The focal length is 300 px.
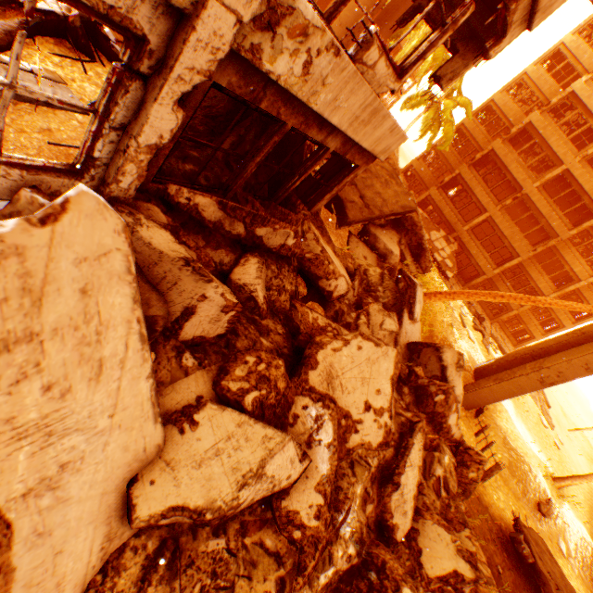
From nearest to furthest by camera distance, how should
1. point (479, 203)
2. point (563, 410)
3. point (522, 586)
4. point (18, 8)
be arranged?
point (18, 8), point (522, 586), point (479, 203), point (563, 410)

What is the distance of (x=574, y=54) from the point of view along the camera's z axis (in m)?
26.2

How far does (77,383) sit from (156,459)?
3.84ft

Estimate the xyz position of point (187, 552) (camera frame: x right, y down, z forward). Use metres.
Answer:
(-1.16, 2.73, 3.15)

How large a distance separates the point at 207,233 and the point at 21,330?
2869mm

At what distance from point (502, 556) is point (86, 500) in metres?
16.3

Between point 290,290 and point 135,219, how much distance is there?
285 cm

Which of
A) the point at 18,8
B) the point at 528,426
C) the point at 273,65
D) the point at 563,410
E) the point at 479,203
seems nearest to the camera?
the point at 273,65

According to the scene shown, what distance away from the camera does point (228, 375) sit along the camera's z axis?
3.98 meters

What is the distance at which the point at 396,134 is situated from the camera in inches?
231

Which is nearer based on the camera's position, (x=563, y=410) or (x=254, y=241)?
(x=254, y=241)

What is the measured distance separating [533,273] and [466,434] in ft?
72.2

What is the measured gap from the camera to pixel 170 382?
3.65m

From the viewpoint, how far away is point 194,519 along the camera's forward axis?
2.82 m

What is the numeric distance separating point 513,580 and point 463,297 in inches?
437

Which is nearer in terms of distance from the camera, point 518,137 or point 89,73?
point 89,73

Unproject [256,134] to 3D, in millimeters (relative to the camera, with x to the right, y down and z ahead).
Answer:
(-809, -3244, 5949)

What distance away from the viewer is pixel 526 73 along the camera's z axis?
92.0 feet

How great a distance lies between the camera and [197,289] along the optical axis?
3355 mm

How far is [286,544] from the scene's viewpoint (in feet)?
11.6

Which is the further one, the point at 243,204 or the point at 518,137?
the point at 518,137

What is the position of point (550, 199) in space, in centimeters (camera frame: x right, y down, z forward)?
(2139, -814, 2494)

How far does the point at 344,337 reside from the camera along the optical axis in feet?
16.3
